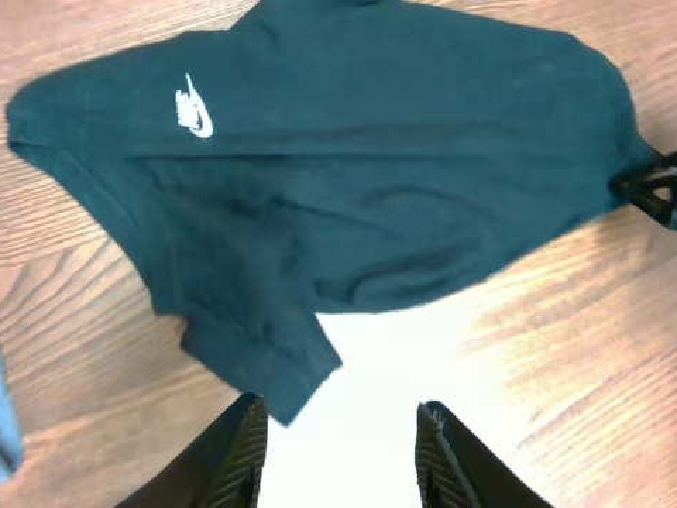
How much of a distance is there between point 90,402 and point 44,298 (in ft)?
0.290

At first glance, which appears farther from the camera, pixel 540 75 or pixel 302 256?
pixel 540 75

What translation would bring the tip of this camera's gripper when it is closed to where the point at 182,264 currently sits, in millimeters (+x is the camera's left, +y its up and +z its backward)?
(125, 25, -274)

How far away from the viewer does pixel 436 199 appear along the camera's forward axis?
0.408m

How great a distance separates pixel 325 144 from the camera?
1.277ft

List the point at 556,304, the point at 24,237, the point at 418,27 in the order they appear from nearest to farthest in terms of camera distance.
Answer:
1. the point at 24,237
2. the point at 418,27
3. the point at 556,304

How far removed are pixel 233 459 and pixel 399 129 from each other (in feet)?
1.203

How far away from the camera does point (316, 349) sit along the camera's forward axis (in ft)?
1.278

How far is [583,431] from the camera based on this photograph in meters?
0.438

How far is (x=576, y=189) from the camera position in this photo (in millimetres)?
434

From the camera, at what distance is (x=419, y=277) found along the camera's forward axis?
0.406 meters

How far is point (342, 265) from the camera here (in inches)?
15.48

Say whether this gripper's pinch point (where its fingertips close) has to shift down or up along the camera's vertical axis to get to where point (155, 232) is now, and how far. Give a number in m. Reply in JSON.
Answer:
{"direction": "up", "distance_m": 0.051}

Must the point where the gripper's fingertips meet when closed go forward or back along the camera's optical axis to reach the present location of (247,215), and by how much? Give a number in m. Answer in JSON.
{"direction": "forward", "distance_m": 0.283}

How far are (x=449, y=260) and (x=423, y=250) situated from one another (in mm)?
26

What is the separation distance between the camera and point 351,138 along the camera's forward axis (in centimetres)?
39.4

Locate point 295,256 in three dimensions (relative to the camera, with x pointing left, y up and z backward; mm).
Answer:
(36, -2, -385)

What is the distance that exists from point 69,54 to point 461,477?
41.1 cm

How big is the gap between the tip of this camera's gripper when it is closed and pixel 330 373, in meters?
0.305

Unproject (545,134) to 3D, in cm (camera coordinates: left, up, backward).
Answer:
(-19.5, 11.2, -42.8)

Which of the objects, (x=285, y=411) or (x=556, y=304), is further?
(x=556, y=304)

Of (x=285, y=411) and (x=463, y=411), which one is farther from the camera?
(x=463, y=411)

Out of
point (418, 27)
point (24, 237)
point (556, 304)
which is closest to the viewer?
point (24, 237)

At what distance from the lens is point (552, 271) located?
0.430m

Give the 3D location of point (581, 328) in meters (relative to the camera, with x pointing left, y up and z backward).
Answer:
(-0.235, -0.071, -0.436)

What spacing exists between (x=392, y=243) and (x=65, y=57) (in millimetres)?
298

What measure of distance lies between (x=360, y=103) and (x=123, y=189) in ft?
0.677
